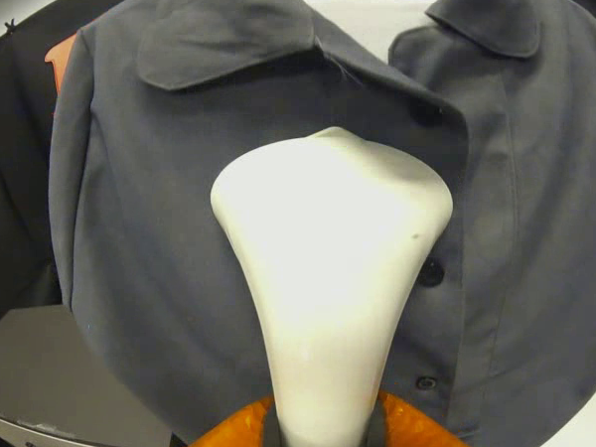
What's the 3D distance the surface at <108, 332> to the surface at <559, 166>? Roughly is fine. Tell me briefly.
Around 308 millimetres, point to point.
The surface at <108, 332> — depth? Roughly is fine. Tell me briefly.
About 162 millimetres from the camera.
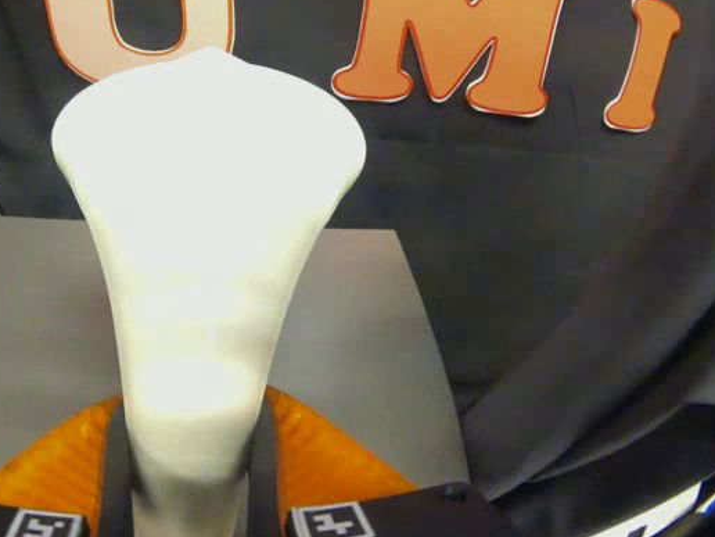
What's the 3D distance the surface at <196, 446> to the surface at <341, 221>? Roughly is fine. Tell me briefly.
Around 773 millimetres, point to point.
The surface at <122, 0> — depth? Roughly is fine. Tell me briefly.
About 497 millimetres from the camera.
